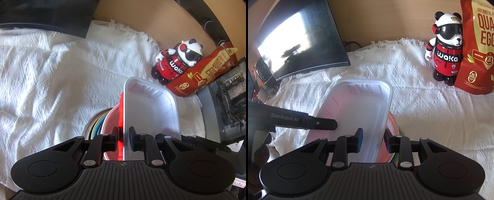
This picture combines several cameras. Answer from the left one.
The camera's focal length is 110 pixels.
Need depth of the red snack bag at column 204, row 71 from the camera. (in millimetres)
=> ~346 millimetres
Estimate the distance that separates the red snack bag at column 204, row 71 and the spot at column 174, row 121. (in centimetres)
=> ~30.7 centimetres
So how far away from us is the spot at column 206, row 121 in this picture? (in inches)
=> ~19.2 inches
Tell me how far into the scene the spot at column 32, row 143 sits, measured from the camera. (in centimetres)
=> ~18.7 centimetres
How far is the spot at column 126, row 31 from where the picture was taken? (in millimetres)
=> ~350 millimetres
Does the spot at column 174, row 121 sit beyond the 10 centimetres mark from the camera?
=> yes
